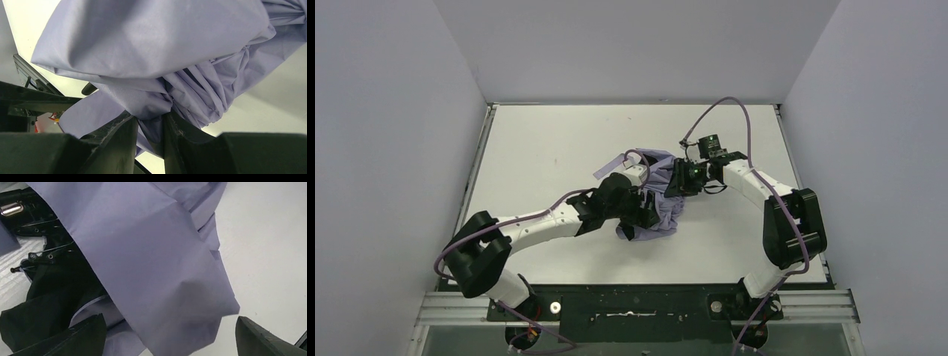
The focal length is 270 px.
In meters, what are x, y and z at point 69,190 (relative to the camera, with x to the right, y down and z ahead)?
(-0.044, -0.041, 0.152)

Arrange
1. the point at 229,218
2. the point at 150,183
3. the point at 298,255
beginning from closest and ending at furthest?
the point at 150,183, the point at 229,218, the point at 298,255

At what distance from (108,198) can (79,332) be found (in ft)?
0.243

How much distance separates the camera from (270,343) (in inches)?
3.72

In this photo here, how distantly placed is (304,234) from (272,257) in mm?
60

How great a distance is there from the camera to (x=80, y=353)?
113 millimetres

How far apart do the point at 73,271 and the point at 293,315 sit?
10.04 inches

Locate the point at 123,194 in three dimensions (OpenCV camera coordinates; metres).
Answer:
(-0.016, -0.040, 0.152)

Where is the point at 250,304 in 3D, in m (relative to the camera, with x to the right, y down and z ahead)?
(0.104, 0.038, 0.284)

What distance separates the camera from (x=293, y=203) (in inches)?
12.24

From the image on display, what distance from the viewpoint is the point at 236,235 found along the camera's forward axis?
280 millimetres

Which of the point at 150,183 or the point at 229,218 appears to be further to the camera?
the point at 229,218

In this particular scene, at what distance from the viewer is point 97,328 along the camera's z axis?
136 mm

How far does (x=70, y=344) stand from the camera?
4.10 inches

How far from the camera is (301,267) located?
1.032 ft

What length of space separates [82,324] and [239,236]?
20.6 centimetres

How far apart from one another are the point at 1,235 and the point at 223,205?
0.194m

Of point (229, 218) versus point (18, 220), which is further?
point (229, 218)

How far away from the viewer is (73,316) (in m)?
0.187

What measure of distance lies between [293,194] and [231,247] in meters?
0.112

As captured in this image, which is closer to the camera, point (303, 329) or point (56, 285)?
point (56, 285)

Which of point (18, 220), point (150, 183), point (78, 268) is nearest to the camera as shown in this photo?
point (150, 183)

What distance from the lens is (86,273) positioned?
20.2 centimetres
